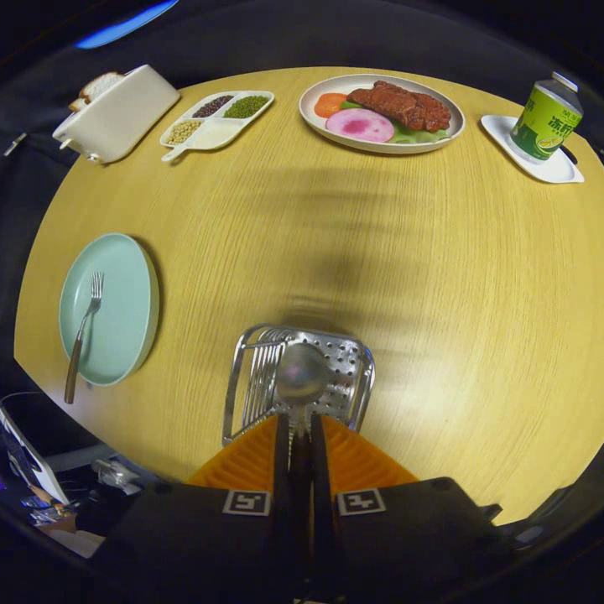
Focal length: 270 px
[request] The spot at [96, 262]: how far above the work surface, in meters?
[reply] It's 0.019 m up.
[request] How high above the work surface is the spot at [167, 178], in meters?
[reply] It's 0.000 m up.
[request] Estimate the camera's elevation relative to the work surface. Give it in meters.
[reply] It's 0.236 m up.
